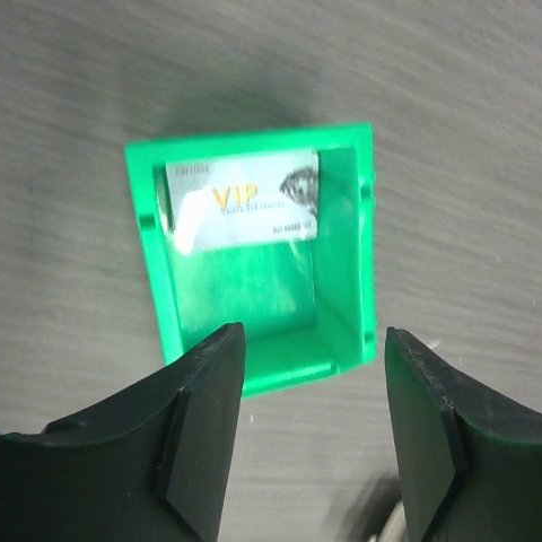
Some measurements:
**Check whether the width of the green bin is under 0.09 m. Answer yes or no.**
No

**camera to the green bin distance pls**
Roughly 0.233 m

